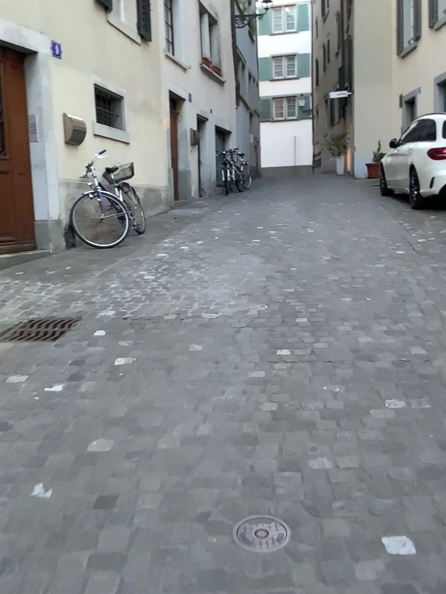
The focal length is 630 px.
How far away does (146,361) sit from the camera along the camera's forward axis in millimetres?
3517

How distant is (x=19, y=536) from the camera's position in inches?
81.8

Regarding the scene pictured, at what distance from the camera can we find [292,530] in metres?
2.04

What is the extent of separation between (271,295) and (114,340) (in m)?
1.35

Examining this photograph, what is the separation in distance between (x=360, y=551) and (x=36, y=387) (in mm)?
1900

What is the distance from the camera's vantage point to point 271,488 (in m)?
2.27

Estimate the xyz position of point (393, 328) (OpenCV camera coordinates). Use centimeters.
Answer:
(104, 19, 388)

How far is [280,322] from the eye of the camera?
13.4 ft

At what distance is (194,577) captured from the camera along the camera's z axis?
1.85m

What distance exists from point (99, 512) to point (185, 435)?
58 centimetres

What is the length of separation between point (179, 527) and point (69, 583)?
386 mm

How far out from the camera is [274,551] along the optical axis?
1944mm

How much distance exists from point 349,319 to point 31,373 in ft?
6.54

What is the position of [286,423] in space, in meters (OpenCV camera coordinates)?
(0.27, 0.54, 2.74)

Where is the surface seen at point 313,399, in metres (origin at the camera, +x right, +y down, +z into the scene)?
(0.42, 0.48, 2.95)

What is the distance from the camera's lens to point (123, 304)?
466 centimetres

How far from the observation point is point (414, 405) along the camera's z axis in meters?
2.82
